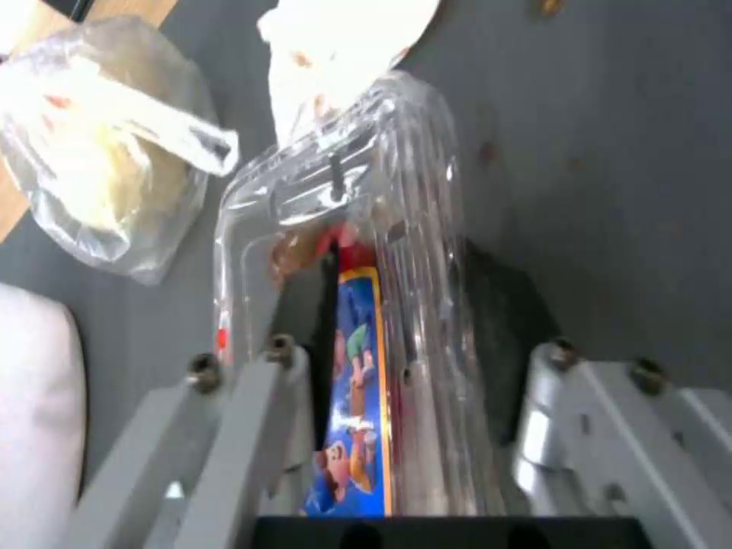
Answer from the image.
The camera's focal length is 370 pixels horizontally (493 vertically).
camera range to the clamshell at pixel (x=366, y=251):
134 mm.
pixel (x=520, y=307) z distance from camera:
94 mm.
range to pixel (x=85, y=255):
208 mm.
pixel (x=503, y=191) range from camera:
134 mm.
